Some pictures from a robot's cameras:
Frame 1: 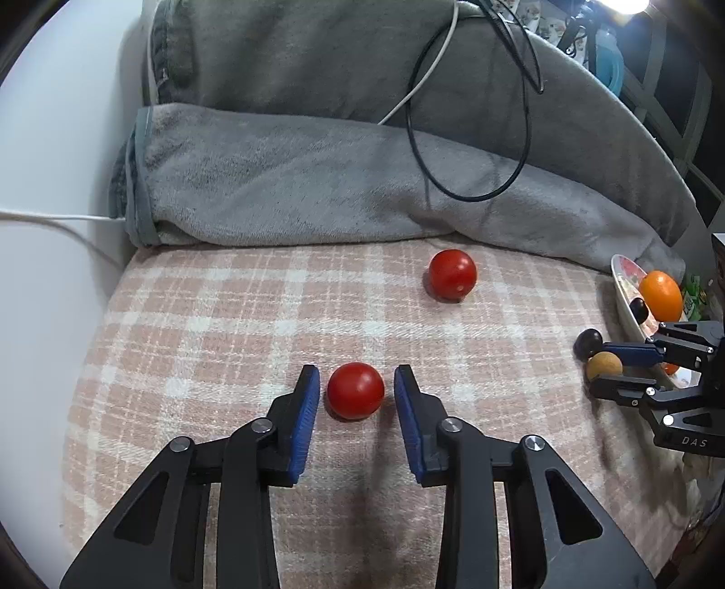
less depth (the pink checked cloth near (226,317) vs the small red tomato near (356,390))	the small red tomato
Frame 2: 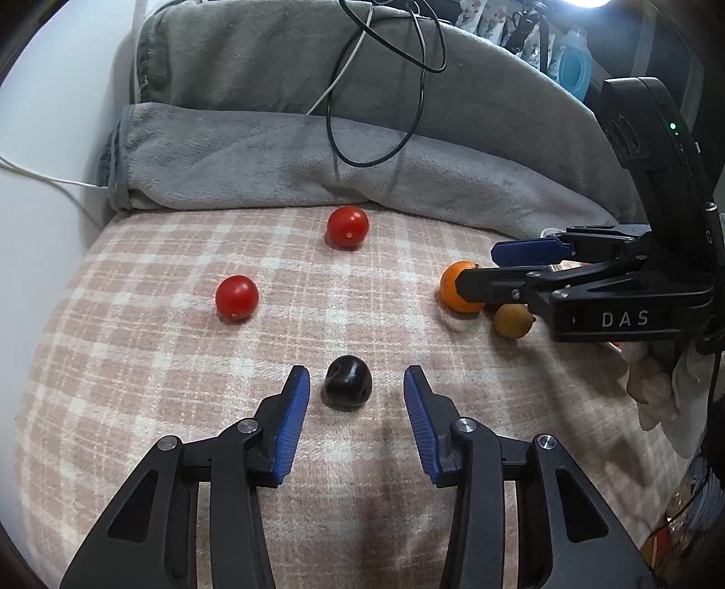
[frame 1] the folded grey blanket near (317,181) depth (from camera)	17.4 cm
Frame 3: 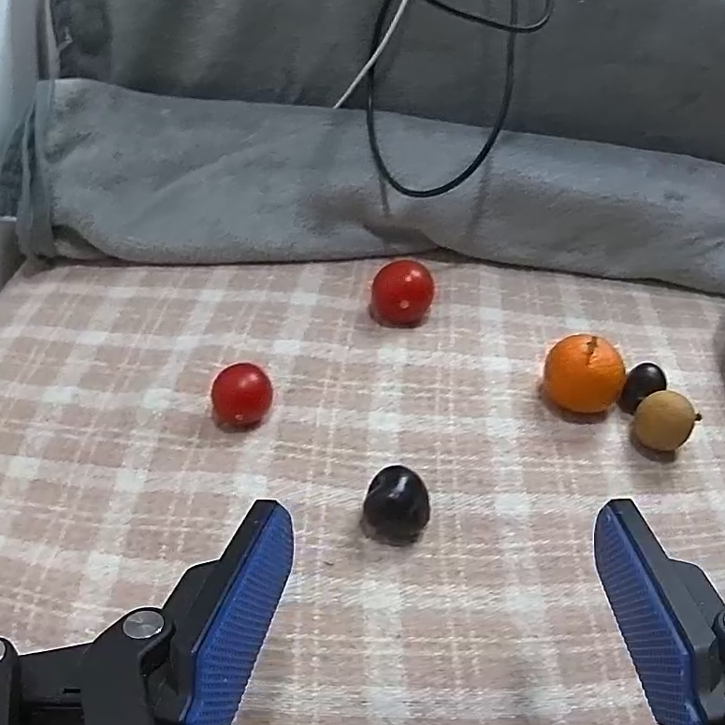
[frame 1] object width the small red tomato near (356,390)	2.6 cm
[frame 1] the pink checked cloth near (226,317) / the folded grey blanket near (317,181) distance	10.5 cm
